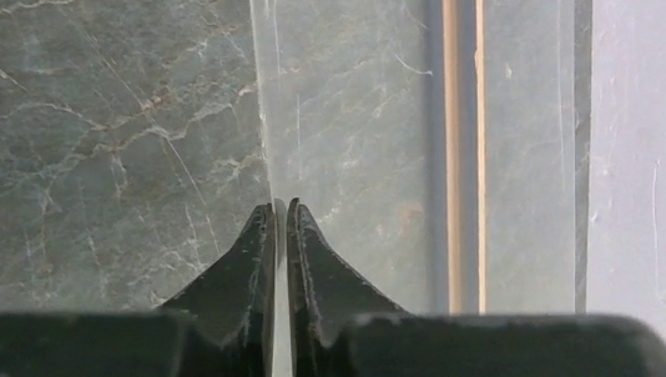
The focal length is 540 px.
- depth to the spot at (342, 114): 0.219 metres.
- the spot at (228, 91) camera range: 0.175 metres.
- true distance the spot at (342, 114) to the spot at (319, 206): 0.038 metres.
